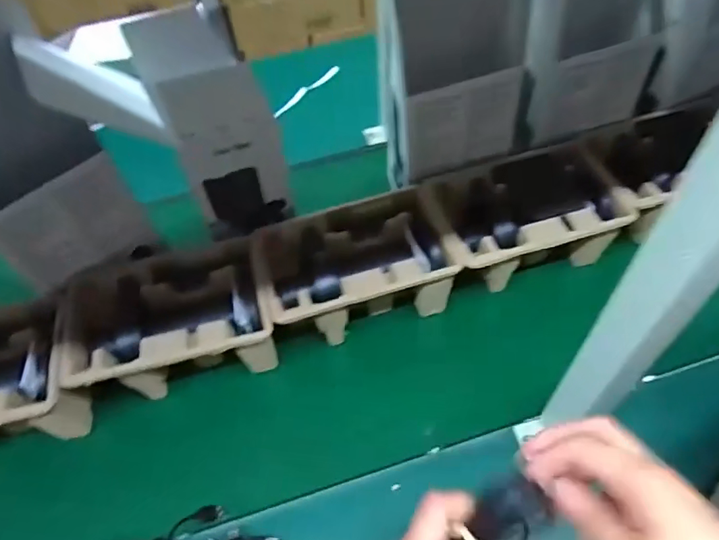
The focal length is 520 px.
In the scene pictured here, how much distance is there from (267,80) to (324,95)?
0.125 m

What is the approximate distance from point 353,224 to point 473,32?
0.288 meters

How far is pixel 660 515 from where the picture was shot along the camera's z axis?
0.237 m

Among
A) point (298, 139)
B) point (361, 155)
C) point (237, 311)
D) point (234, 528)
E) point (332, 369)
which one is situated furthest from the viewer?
point (298, 139)

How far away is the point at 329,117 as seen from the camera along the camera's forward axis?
1034 millimetres

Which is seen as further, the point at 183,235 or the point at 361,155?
the point at 361,155

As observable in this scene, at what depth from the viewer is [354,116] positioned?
105.3cm

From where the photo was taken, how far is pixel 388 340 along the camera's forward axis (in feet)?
2.476

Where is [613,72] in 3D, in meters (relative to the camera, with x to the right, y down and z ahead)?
(0.325, -0.253, 0.666)

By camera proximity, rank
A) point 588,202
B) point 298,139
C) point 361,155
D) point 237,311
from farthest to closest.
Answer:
point 298,139 → point 361,155 → point 588,202 → point 237,311

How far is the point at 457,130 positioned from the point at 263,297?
322 millimetres

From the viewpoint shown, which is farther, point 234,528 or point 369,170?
point 369,170

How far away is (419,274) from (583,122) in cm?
33.3

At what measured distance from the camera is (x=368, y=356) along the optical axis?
75.2cm

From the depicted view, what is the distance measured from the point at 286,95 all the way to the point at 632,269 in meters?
0.763

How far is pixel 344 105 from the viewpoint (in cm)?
104.1

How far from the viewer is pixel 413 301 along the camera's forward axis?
0.690m

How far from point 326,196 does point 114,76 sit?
0.401m

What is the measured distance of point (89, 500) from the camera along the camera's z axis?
0.783m

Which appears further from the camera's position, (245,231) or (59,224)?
(245,231)

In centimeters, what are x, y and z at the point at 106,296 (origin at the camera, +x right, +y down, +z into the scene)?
(-29.9, 3.2, 61.6)

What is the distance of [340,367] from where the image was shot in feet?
2.432

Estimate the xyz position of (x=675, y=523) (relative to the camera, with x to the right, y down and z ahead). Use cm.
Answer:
(14.2, 11.4, 23.4)
